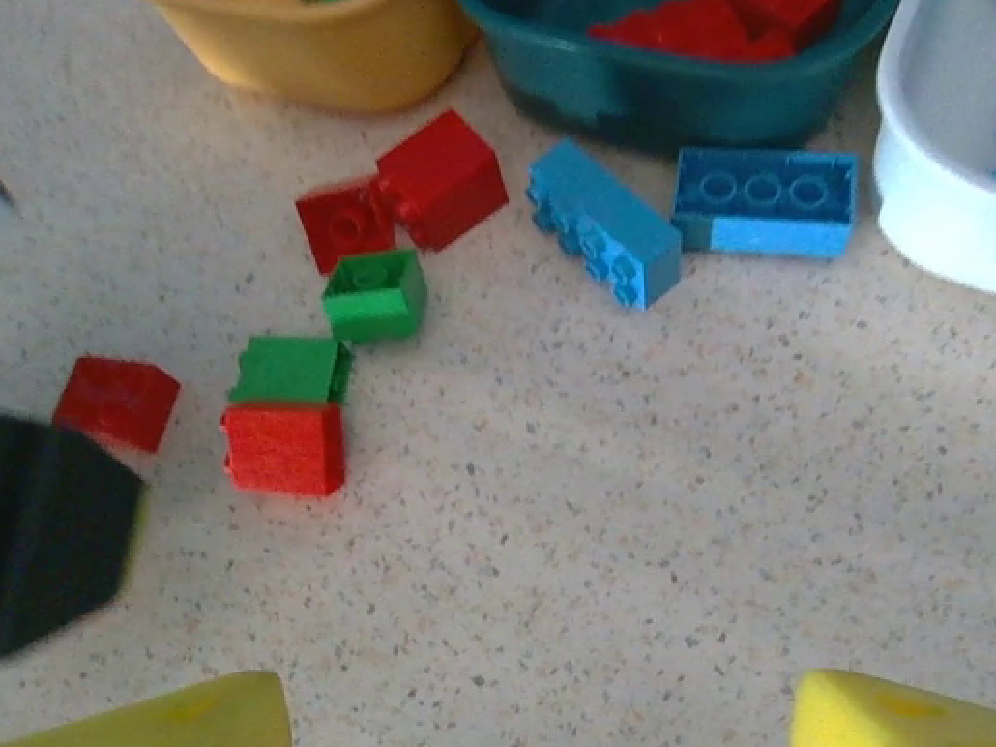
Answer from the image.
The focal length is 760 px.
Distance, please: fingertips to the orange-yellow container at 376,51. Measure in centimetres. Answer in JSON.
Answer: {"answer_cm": 28.7}
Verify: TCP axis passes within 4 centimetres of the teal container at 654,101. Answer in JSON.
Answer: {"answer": false}
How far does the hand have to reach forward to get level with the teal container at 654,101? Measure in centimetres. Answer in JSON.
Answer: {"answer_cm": 22.8}
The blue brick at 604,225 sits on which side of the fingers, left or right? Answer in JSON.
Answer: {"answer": "right"}
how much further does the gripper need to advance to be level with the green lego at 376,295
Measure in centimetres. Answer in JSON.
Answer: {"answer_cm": 19.8}
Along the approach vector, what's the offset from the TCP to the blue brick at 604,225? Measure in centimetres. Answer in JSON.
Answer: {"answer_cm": 20.7}
